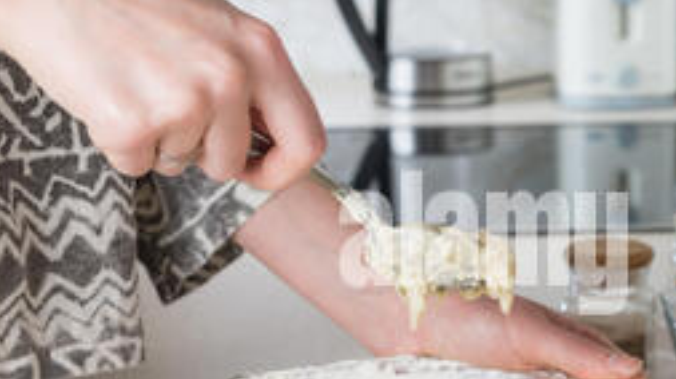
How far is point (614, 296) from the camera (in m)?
1.141
